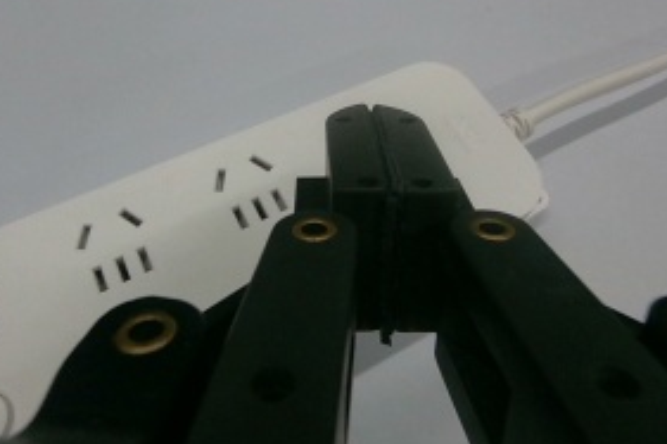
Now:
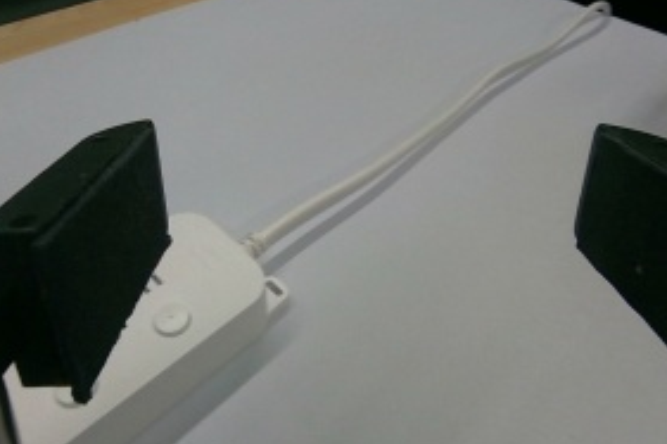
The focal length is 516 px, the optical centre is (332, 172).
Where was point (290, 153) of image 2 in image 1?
[553, 5]
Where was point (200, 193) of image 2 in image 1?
[432, 37]
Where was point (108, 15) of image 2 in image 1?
out of view
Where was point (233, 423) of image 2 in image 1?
hidden
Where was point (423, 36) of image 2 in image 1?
out of view
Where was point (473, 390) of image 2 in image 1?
out of view
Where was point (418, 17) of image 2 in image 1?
out of view
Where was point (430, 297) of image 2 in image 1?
out of view
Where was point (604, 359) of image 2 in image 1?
out of view
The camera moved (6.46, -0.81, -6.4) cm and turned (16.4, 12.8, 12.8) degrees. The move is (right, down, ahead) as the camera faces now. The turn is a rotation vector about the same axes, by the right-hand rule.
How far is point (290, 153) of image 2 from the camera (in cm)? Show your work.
Same point in image 1: (553, 5)
Lens distortion: small
Without the rotation = (553, 5) rotated by (-16.4, -12.8, -12.8) degrees = (397, 135)
Disparity in x = 397 - 290 = 107 px
Pixels from centre = 397 - 332 = 65 px
Depth = (focal length * move right - pixels from centre * move ahead) / disparity = (516 * 6.46 - 65 * (-6.4)) / 107 = (3333.36 - (-416)) / 107 = 3749.36 / 107 = 35.0 cm
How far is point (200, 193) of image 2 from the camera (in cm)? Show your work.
Same point in image 1: (432, 37)
Lens distortion: small
Without the rotation = (432, 37) rotated by (-16.4, -12.8, -12.8) degrees = (300, 183)
Disparity in x = 300 - 200 = 100 px
Pixels from centre = 300 - 332 = -32 px
Depth = (focal length * move right - pixels from centre * move ahead) / disparity = (516 * 6.46 - (-32) * (-6.4)) / 100 = (3333.36 - 204.8) / 100 = 3128.56 / 100 = 31.3 cm
